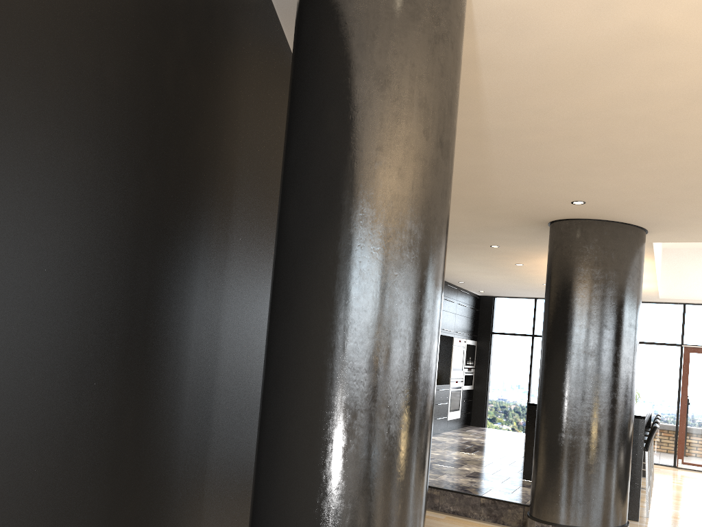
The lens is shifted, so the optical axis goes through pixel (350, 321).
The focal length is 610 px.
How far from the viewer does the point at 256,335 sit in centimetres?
237

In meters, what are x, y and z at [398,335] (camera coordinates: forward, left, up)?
(1.71, -0.13, -0.04)

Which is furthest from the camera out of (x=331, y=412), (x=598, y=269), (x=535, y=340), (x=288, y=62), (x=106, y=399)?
(x=535, y=340)

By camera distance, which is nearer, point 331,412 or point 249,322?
point 331,412

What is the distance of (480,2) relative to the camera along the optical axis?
2.10m

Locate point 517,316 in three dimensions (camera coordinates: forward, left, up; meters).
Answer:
(11.45, -3.16, 0.09)

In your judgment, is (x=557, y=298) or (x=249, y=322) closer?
(x=249, y=322)

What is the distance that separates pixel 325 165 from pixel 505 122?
1.76m

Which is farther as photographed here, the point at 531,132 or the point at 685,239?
the point at 685,239

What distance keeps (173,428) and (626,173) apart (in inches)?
131

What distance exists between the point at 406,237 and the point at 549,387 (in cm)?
374

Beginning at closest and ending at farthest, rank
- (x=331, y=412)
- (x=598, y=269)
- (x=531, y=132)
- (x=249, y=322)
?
(x=331, y=412), (x=249, y=322), (x=531, y=132), (x=598, y=269)

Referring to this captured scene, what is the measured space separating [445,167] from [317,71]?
469 millimetres

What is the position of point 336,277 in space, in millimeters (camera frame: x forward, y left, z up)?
(1692, 39, 123)

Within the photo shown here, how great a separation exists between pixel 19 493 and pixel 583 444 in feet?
15.4

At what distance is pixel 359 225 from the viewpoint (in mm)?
1693

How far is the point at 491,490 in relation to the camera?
5.97 metres

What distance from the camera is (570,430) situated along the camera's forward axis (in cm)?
494

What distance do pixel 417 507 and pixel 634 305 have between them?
4.04 metres

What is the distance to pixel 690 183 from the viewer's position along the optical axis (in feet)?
12.7

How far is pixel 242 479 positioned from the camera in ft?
7.65

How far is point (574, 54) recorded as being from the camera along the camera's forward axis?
240 cm

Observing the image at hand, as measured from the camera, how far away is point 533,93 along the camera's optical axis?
2779mm
